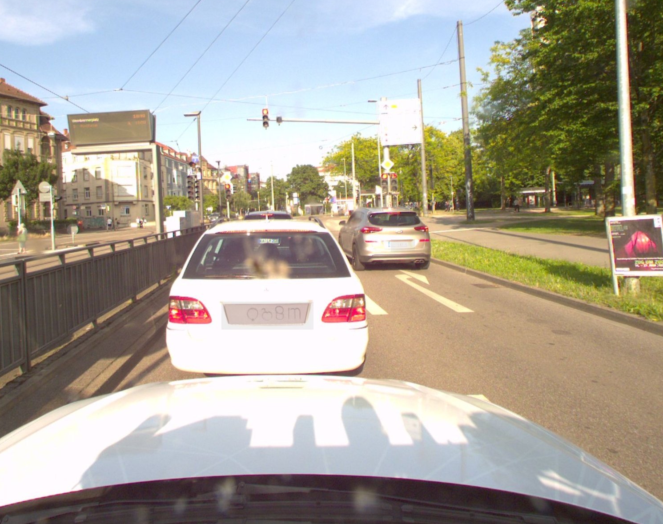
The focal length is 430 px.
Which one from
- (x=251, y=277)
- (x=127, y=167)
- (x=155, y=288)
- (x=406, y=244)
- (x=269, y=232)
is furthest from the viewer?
(x=127, y=167)

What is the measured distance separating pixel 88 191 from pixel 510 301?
78.9 metres

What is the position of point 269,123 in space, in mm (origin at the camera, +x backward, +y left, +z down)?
(-18335, 2840, -6037)

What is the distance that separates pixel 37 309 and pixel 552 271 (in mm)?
9150

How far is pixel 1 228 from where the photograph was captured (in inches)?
1665

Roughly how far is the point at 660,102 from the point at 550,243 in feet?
19.2

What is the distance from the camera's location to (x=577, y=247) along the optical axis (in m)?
13.3

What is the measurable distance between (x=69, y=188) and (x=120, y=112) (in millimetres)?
78205

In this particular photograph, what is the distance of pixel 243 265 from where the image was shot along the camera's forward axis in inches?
137

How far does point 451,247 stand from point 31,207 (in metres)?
41.4

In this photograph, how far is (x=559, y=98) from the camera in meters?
15.4

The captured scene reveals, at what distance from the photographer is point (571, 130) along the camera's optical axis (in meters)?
15.8

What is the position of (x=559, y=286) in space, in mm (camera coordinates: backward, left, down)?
(-8252, -3843, 358)

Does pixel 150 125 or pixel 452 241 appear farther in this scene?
pixel 452 241

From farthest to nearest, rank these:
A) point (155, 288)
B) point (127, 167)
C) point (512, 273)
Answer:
point (127, 167)
point (512, 273)
point (155, 288)

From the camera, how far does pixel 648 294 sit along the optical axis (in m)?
6.85

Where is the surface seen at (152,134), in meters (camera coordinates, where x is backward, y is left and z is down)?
(-8.00, 3.62, -2.50)

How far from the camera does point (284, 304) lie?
3640 mm

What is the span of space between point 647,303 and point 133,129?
874cm

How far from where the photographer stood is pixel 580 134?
1549cm

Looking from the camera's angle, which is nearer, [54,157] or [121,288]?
[121,288]

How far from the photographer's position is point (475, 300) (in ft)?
25.4

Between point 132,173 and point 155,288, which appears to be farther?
point 132,173
